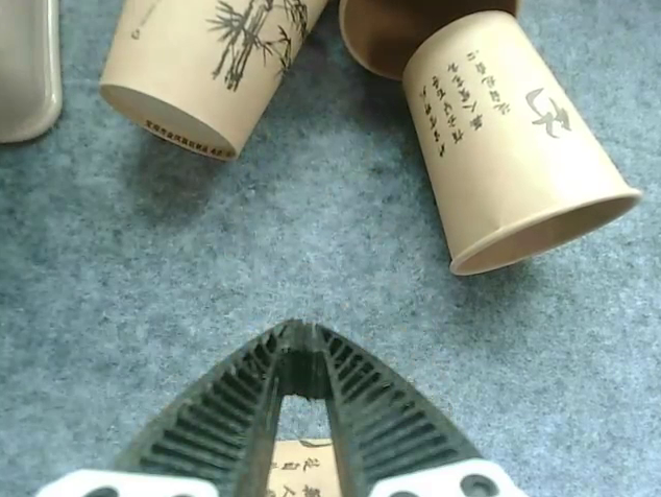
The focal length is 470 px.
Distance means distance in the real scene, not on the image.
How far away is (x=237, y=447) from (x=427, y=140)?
0.458ft

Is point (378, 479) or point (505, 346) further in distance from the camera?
point (505, 346)

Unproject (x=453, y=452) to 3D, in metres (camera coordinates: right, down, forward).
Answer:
(0.021, 0.036, 0.084)

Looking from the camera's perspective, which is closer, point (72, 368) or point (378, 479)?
point (378, 479)

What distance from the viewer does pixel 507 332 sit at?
215 mm

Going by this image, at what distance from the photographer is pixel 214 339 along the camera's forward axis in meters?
0.19

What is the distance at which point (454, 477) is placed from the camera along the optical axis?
75 mm

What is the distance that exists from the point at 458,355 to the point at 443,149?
0.09m

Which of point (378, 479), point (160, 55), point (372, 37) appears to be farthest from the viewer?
point (372, 37)

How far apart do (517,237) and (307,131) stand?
10.5 cm

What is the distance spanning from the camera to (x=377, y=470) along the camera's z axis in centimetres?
8.0

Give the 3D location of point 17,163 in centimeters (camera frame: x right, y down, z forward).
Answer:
(-12.9, -3.5, 19.4)

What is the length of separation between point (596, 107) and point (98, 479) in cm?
27.1

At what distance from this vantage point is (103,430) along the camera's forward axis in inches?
7.05

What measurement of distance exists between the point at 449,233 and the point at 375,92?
88mm

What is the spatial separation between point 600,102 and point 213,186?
8.03 inches

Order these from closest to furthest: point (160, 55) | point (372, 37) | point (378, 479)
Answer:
point (378, 479) < point (160, 55) < point (372, 37)

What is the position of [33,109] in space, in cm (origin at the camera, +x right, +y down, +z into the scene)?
(-12.3, -5.8, 19.6)

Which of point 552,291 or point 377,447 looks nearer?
point 377,447

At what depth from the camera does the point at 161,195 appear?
0.20 meters

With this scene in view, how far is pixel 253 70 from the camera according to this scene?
16.2 centimetres

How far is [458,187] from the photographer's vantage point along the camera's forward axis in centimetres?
17.1

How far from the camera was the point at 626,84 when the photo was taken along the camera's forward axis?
0.838ft
